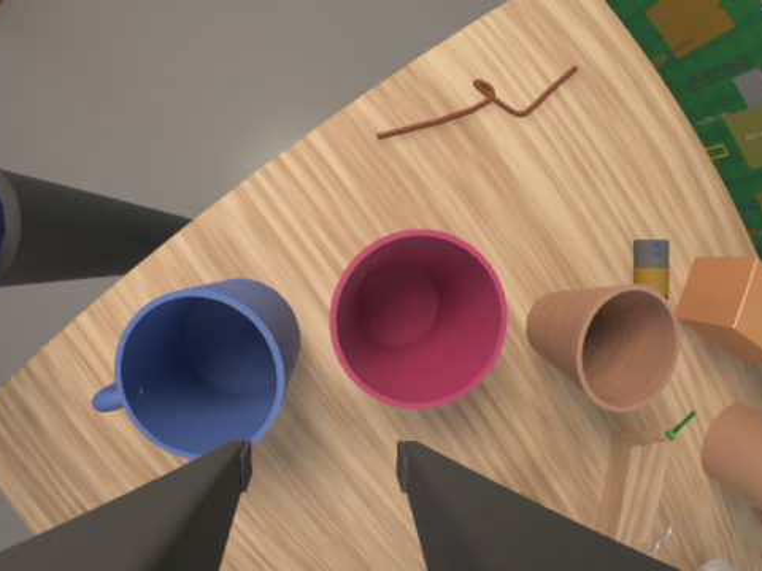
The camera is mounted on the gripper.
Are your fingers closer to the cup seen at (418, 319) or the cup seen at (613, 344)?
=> Pretty sure it's the cup seen at (418, 319).
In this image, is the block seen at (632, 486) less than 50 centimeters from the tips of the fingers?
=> yes
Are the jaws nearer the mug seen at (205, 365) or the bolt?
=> It's the mug that's closer.
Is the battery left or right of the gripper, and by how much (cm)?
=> Around 21.6 centimeters to the right.
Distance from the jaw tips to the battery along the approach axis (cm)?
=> About 14.8 centimeters, forward only.
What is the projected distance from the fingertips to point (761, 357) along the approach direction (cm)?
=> That'd be 12.0 centimeters.
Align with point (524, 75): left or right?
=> I'd say right.
